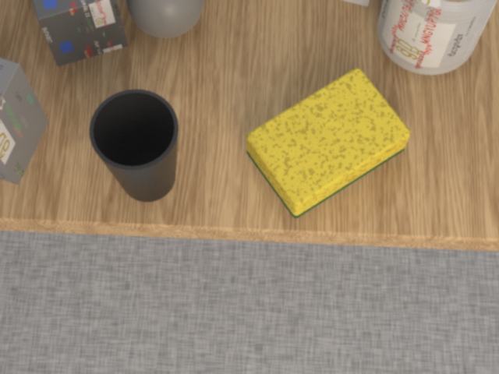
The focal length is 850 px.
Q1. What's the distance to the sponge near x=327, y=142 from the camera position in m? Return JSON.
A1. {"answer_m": 0.690}

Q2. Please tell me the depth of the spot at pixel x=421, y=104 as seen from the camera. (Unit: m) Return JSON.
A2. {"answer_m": 0.740}

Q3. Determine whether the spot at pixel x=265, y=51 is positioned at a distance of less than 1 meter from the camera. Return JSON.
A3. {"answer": true}

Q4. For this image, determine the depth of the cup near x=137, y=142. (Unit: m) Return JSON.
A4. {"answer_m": 0.702}

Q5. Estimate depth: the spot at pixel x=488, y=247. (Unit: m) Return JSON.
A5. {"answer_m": 0.713}

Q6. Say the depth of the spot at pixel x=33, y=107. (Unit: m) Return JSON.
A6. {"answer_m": 0.692}

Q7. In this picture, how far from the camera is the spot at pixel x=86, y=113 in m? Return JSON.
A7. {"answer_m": 0.738}

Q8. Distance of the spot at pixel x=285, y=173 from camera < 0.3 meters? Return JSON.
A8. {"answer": false}

